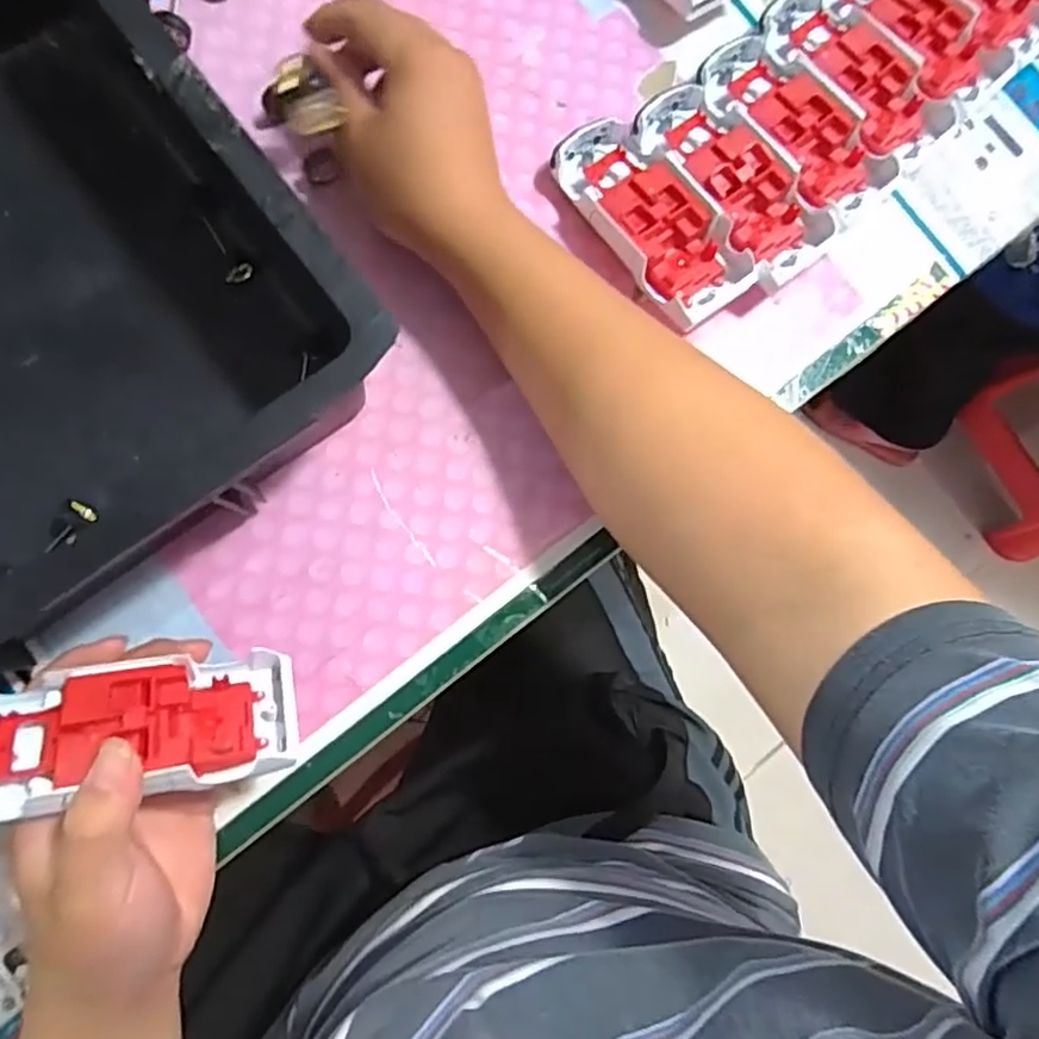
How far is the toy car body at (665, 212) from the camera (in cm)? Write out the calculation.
Endpoints: (580, 127), (724, 308)
Actual span ~ 13.1 cm
Span in pixels = sqrt((724 - 580)**2 + (308 - 127)**2) = 231 px
Focal length ~ 700 px
Depth = focal length * actual span / span in pixels = 700 * 13.1 / 231 = 39.7 cm
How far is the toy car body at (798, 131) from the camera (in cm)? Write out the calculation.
Endpoints: (734, 41), (864, 191)
Actual span ~ 11.7 cm
Span in pixels = sqrt((864 - 734)**2 + (191 - 41)**2) = 198 px
Depth = focal length * actual span / span in pixels = 700 * 11.7 / 198 = 41.4 cm
